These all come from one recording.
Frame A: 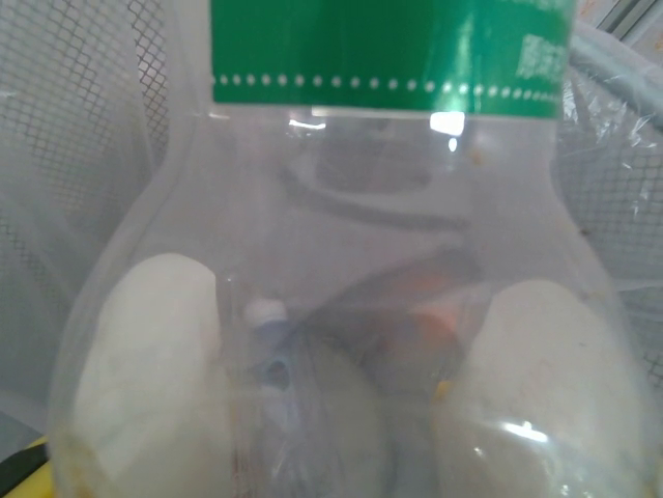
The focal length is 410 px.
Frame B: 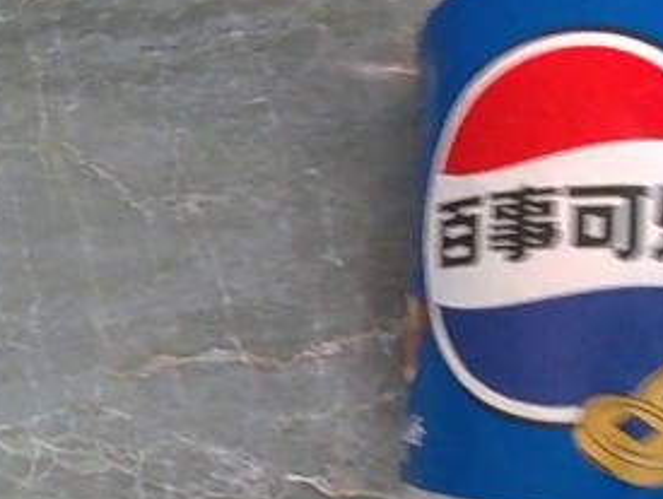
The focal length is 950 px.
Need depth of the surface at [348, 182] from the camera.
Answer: 182 millimeters.
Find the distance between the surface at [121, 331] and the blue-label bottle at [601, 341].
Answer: That's roughly 90 millimeters.
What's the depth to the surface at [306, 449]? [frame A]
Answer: Estimated at 102 millimeters.
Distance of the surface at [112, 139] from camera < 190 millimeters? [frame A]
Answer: No
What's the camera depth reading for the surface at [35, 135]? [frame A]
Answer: Somewhere near 374 millimeters.
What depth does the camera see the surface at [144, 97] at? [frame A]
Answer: Maybe 384 millimeters.
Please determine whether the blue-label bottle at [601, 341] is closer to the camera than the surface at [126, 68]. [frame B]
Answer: Yes
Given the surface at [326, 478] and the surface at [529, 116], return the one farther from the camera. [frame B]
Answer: The surface at [326, 478] sits farther back.
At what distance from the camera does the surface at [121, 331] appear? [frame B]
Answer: 174 millimeters or so.
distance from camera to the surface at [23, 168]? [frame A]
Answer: Its depth is about 370 millimeters.
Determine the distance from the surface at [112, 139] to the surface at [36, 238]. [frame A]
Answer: Best guess: 120 millimeters.
